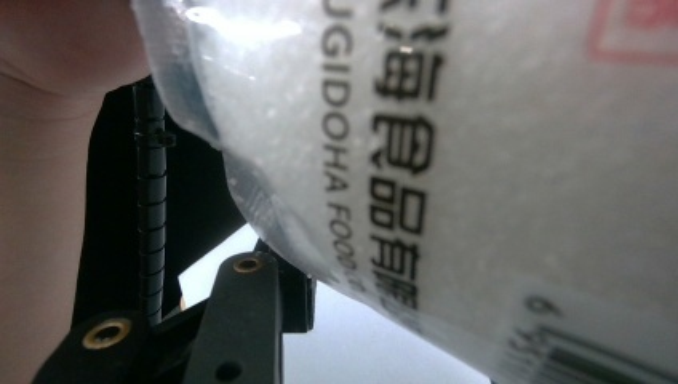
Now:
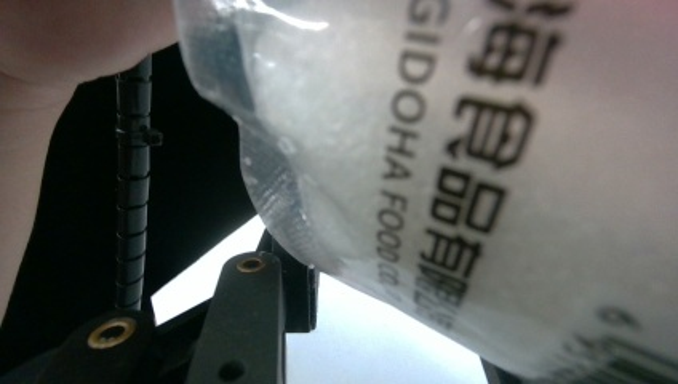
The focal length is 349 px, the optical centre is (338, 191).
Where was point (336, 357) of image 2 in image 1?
[365, 340]
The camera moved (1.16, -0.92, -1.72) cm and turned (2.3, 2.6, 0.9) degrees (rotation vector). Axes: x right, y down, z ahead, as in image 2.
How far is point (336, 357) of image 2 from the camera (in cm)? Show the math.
In image 1: (365, 340)
Lens distortion: small
With the camera's turn undone = (365, 340) rotated by (-2.3, -2.6, -0.9) degrees = (352, 356)
Parallax in x = 352 - 336 = 16 px
Pixels from centre = 352 - 338 = 14 px
Depth = (focal length * move right - pixels from centre * move ahead) / parallax = (349 * 1.16 - 14 * (-1.72)) / 16 = (404.84 - (-24.08)) / 16 = 428.92 / 16 = 26.8 cm
